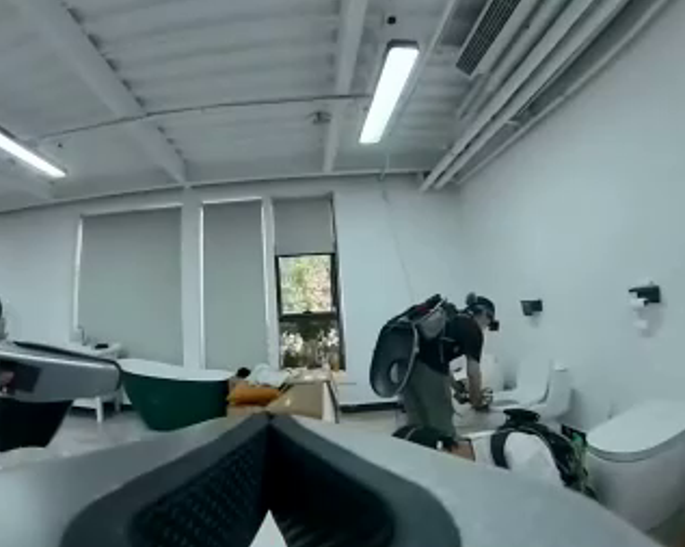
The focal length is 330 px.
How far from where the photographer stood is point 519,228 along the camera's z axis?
2.709 metres

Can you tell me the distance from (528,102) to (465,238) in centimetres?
165.4

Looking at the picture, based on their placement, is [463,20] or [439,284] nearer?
[463,20]

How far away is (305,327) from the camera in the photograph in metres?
3.555

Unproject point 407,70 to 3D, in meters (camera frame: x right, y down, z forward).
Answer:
(0.410, -1.155, 1.736)

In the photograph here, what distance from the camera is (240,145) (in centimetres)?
293.4

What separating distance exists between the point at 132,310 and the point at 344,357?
2.445m

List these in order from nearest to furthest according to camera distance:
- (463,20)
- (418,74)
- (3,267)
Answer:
1. (463,20)
2. (418,74)
3. (3,267)

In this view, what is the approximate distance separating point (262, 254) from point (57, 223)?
2806 mm

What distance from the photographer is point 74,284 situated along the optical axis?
10.305ft

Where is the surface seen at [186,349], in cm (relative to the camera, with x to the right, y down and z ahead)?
(-165.7, 84.0, 323.8)

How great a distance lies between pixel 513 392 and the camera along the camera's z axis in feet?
7.330

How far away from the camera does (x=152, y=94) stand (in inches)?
77.15

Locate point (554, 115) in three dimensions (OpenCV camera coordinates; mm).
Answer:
(1556, -1094, 2110)

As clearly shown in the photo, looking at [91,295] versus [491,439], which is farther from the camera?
[91,295]

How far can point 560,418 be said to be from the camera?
1.995 meters

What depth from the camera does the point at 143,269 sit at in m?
3.319

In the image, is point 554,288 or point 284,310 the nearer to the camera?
point 554,288

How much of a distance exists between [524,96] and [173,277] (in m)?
3.606

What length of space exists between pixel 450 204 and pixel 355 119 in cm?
155.2

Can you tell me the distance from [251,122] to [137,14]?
133.5cm

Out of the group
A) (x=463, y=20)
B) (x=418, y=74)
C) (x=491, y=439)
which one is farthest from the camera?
(x=418, y=74)

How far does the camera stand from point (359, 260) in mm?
3556
